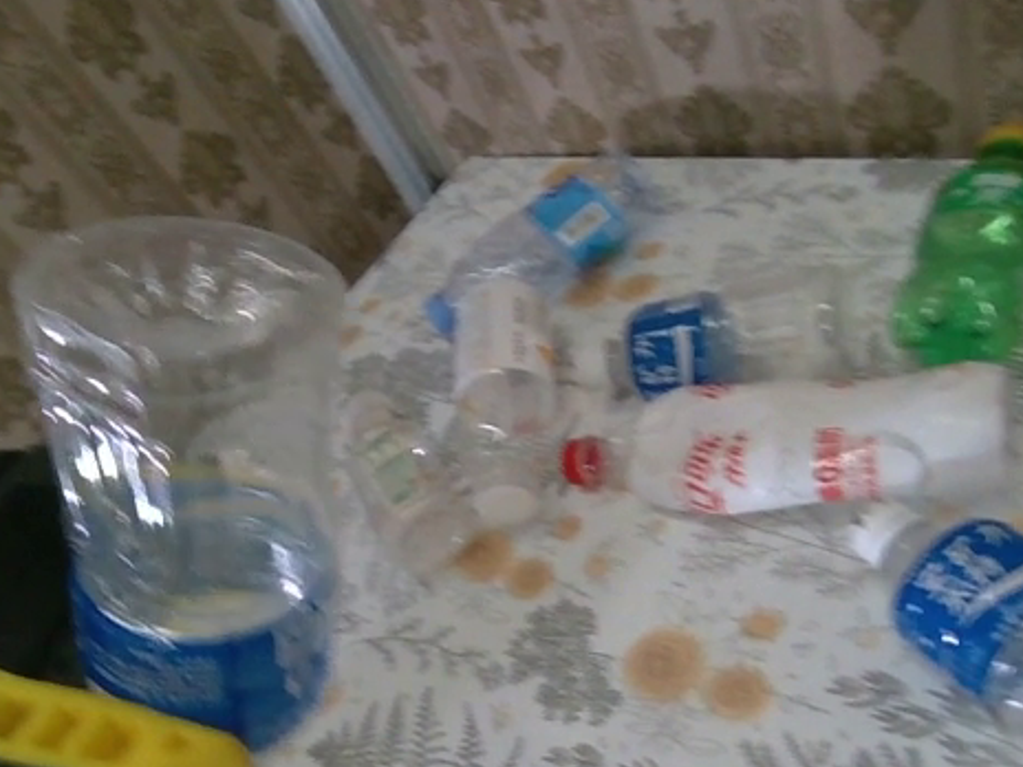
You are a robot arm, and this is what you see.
Input: Which half of the picture would contain the white bottle at pixel 752,448, right or left, after a flip that keeps the top and bottom edges where they are?
Output: Left.
Input: If you covered the left half of this photo with your hand, would most of the white bottle at pixel 752,448 still be visible?
Output: Yes.
Input: If y grows downward from the top of the photo, does the green bottle at pixel 960,311 have a smaller y than the white bottle at pixel 752,448?
Output: Yes.
Input: To make the red cap at pixel 583,459's bounding box enclose the green bottle at pixel 960,311 as well, do you extend it on the right or left side?
Output: Right.
Input: Suppose the picture is spun 180°: on which side of the red cap at pixel 583,459 does the green bottle at pixel 960,311 land, left or right?
Output: Left.
